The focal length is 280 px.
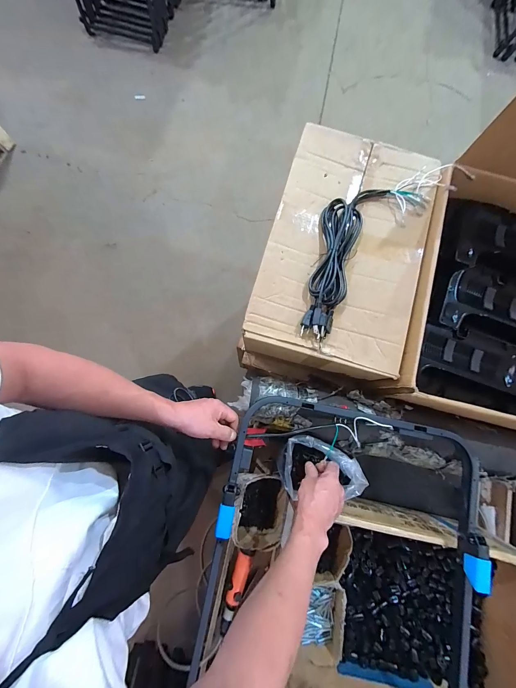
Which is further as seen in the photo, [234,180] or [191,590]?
[234,180]

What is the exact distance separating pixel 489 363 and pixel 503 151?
474 mm

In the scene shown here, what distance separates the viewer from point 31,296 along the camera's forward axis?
1568 mm

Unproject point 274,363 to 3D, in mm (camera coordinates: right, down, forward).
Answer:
(46, 54, 798)

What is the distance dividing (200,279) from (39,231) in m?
0.96

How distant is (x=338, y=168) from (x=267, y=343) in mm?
456

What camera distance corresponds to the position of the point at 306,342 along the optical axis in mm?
590

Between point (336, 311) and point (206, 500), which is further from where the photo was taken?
point (206, 500)

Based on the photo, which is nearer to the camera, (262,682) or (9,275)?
(262,682)

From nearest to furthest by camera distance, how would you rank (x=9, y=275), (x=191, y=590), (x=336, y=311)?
(x=336, y=311) < (x=191, y=590) < (x=9, y=275)

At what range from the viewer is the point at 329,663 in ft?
2.07

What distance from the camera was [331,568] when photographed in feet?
2.22

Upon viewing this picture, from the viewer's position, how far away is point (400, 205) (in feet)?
2.13

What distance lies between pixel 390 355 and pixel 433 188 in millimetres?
420

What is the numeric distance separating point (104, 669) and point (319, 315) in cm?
53.4

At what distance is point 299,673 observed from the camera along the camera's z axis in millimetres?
600

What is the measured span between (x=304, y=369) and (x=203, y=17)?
2.56 meters

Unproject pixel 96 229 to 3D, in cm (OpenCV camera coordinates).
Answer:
(-93.2, -66.1, 162.7)

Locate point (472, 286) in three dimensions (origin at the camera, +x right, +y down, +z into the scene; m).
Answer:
(0.516, -0.139, 0.681)

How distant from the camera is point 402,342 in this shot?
1.944 feet

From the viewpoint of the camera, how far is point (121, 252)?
63.70 inches

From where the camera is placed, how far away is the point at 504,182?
643 mm

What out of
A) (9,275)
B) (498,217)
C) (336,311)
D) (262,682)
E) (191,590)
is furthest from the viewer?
(9,275)
